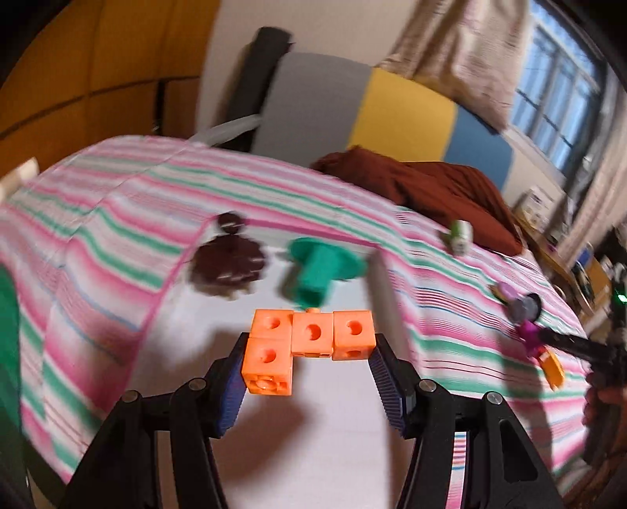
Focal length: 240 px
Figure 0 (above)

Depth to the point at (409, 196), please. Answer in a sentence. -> Relative to the camera, the point at (409, 196) sits at a depth of 452 mm.
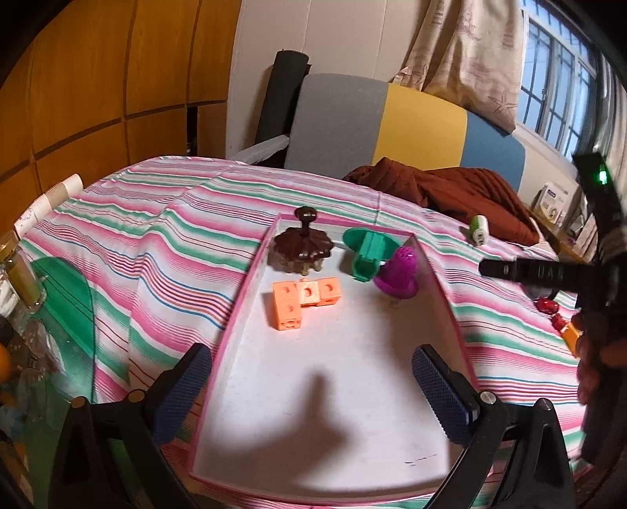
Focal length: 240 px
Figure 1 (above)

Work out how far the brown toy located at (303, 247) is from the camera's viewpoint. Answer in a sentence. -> The distance between the camera and the brown toy located at (303, 247) comes out to 246 mm.
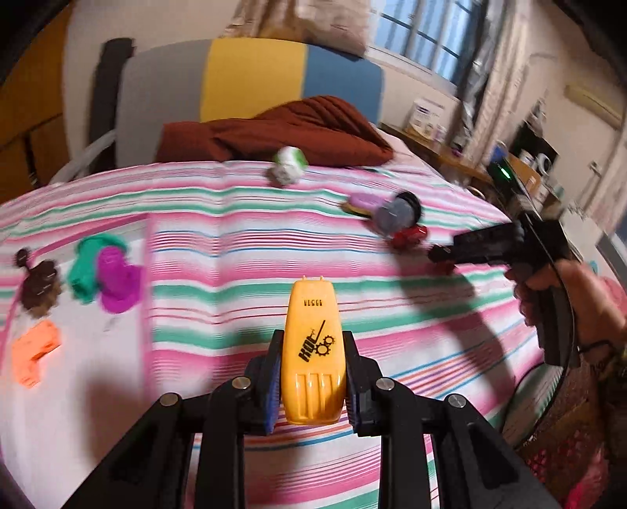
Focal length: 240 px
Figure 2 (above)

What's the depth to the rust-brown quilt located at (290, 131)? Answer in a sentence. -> Along the camera's viewing axis, the rust-brown quilt located at (290, 131) is 426 mm out.
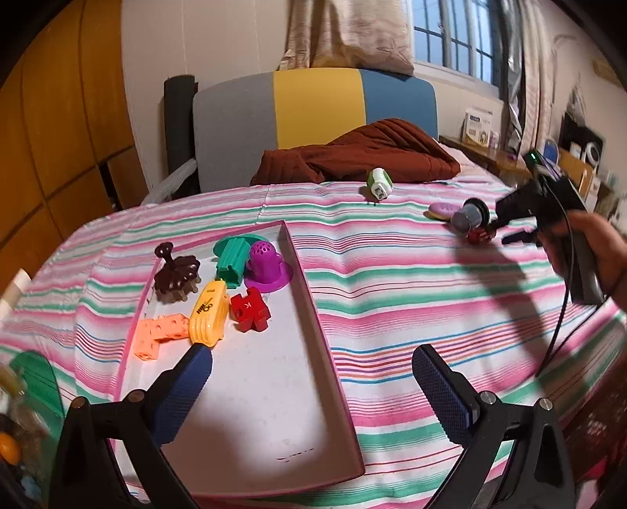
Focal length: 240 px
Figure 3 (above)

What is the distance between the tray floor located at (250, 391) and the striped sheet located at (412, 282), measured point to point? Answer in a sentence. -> Taking depth into account, the tray floor located at (250, 391) and the striped sheet located at (412, 282) are 205 mm apart.
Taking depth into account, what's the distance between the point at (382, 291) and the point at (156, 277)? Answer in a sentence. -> As the crow flies, the point at (382, 291) to the point at (156, 277) is 266 mm.
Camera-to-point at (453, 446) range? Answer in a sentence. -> The range from the camera to the point at (453, 446) is 126 mm.
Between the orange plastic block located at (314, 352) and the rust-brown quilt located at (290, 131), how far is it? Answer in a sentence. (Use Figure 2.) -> The rust-brown quilt located at (290, 131) and the orange plastic block located at (314, 352) sit about 463 mm from each other.
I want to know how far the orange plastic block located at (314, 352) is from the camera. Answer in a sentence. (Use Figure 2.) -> The scene depth at the orange plastic block located at (314, 352) is 94 mm.
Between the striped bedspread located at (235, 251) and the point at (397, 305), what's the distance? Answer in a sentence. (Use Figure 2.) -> In the real scene, the striped bedspread located at (235, 251) and the point at (397, 305) are separated by 175 mm, point to point.
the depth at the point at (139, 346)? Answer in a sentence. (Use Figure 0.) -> Seen from the camera, the point at (139, 346) lies at a depth of 120 mm.
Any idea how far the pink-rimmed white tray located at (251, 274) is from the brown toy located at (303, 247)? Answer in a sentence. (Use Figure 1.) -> The 3D distance between the pink-rimmed white tray located at (251, 274) and the brown toy located at (303, 247) comes to 61 mm.
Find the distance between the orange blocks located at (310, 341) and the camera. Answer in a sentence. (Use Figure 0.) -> The orange blocks located at (310, 341) lie at roughly 106 mm from the camera.
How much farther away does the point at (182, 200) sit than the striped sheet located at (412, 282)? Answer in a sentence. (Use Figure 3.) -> Relative to the camera, the point at (182, 200) is deeper than the striped sheet located at (412, 282) by 244 mm.
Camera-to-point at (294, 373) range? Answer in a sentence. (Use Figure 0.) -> Seen from the camera, the point at (294, 373) lies at a depth of 164 mm.
